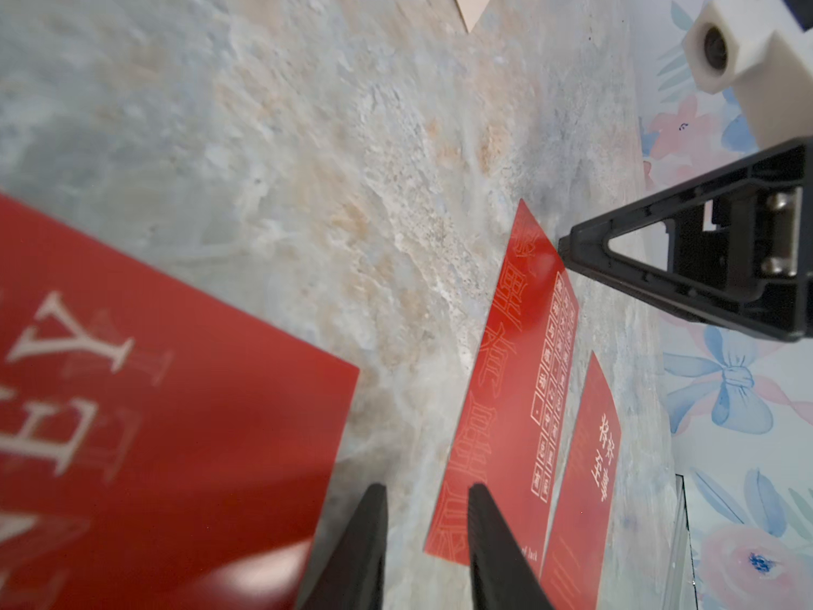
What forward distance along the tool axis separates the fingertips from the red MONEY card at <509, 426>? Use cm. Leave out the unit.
5.1
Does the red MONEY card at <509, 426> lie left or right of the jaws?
right
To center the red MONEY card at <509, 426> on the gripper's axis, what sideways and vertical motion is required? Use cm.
right: 3.5, down: 3.0
